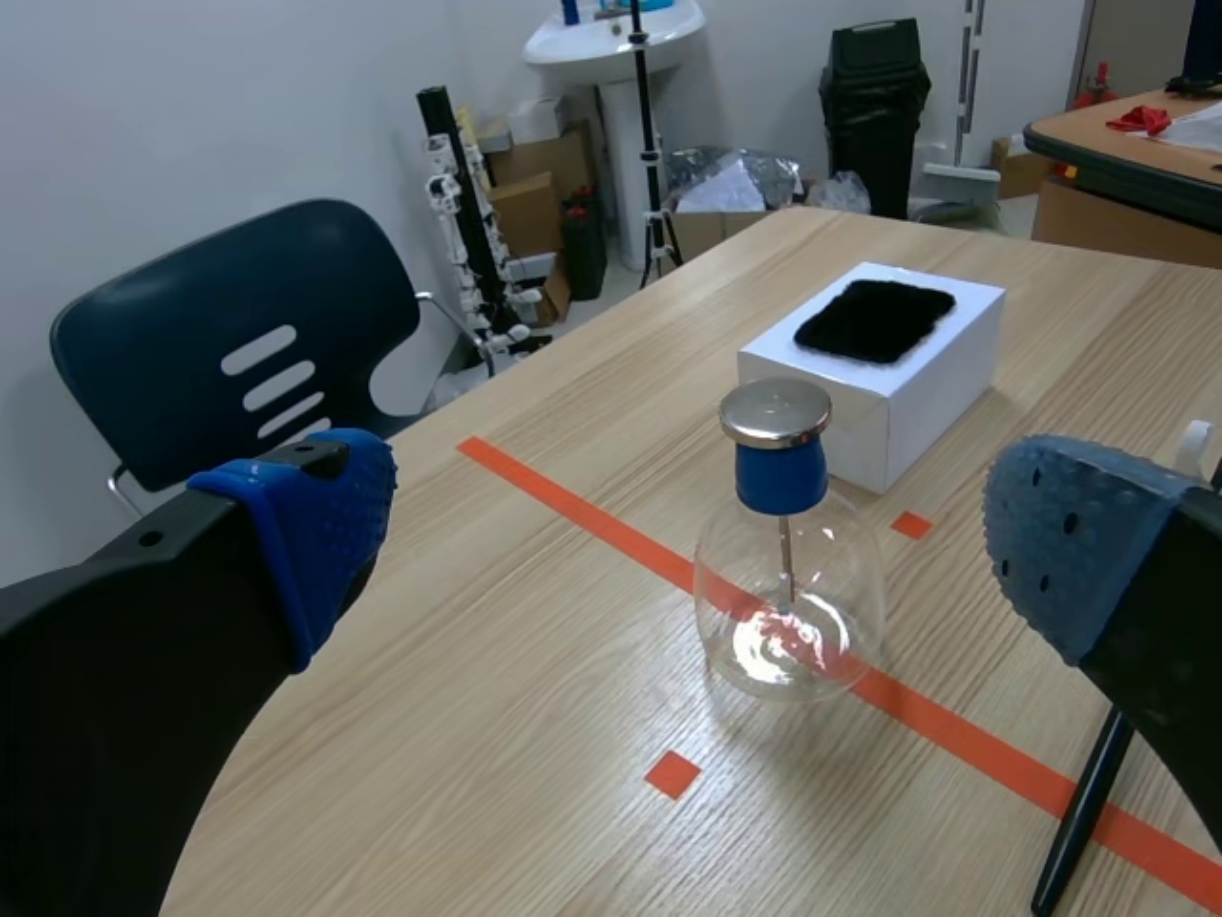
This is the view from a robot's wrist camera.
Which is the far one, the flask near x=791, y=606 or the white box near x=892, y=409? the white box
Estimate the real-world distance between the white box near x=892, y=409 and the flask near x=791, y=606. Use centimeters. 17.4 cm
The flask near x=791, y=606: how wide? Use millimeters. 82 mm
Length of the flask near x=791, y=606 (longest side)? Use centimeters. 15.6 cm
